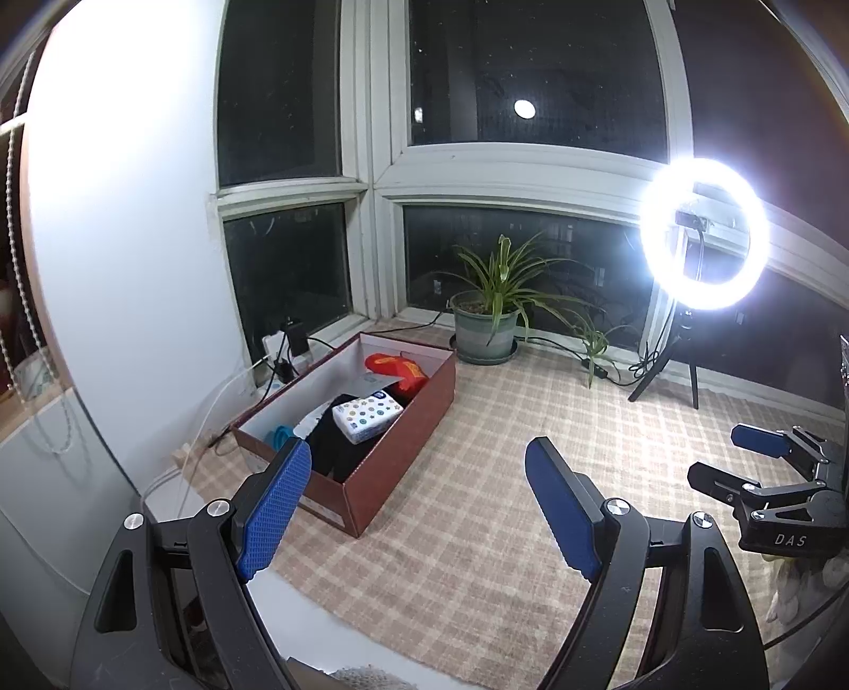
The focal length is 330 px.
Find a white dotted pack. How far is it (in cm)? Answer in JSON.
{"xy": [367, 414], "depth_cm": 37.4}
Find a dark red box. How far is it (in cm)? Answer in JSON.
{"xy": [382, 469], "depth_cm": 35.4}
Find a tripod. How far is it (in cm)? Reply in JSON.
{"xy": [684, 343], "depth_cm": 46.5}
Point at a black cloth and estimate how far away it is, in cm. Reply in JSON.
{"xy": [340, 449], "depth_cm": 35.7}
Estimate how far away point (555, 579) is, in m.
0.267
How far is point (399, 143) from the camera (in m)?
0.662
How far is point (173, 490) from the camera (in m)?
0.364
